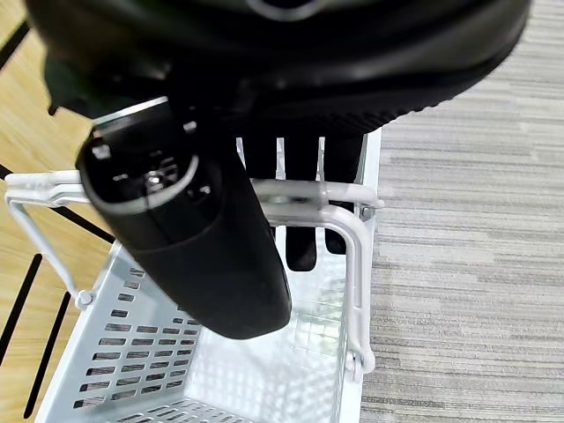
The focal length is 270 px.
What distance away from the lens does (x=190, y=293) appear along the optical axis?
0.067 meters

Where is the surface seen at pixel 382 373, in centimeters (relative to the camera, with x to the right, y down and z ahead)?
(22.3, 34.0, 59.1)

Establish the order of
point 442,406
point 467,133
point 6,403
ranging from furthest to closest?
point 467,133 > point 442,406 > point 6,403

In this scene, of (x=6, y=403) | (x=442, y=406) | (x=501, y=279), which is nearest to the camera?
(x=6, y=403)

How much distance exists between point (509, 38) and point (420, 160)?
34.71 inches

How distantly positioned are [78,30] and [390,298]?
2.371 feet

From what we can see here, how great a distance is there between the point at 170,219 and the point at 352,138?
0.248 ft

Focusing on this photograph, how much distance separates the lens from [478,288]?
0.655m

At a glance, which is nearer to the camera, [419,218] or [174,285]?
[174,285]

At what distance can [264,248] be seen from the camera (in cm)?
6.9

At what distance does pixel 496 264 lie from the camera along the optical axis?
0.677 meters

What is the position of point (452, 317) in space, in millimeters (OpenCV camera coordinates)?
(405, 231, 631)

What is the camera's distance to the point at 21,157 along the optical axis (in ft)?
1.275

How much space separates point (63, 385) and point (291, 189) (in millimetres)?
295

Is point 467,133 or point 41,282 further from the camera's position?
point 467,133

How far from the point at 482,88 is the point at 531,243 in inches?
22.95

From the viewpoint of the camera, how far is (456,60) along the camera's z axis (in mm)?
48

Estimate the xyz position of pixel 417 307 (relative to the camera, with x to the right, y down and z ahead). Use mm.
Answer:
(329, 211, 645)

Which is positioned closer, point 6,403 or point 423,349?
point 6,403

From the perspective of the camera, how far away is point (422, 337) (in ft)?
2.023

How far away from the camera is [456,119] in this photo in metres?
0.888

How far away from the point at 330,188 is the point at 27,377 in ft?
1.844

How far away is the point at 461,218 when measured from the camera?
2.417ft
